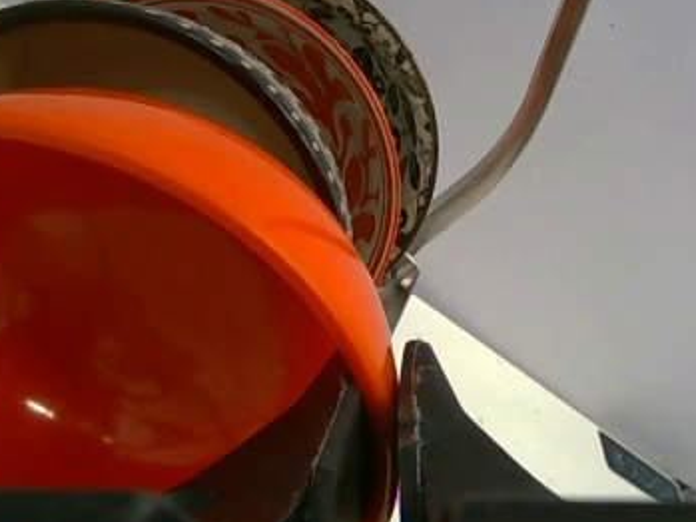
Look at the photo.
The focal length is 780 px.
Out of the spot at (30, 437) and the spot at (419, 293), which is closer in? spot at (30, 437)
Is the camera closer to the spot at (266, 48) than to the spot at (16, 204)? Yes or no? no
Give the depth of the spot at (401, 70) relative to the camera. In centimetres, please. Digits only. 23.6
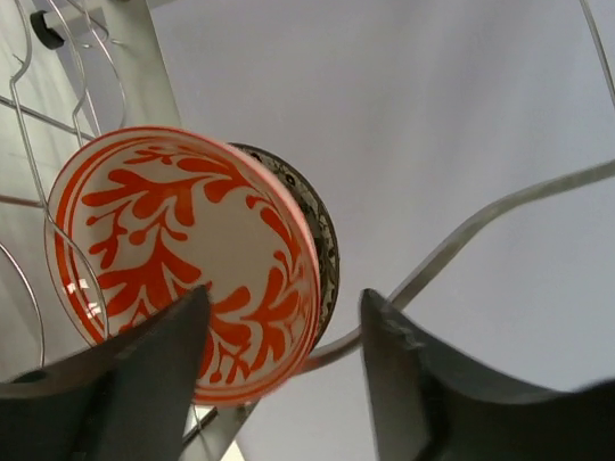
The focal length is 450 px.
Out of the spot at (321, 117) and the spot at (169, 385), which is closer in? spot at (169, 385)
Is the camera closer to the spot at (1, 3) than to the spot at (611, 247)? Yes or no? yes
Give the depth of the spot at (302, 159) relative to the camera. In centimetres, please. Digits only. 35.0
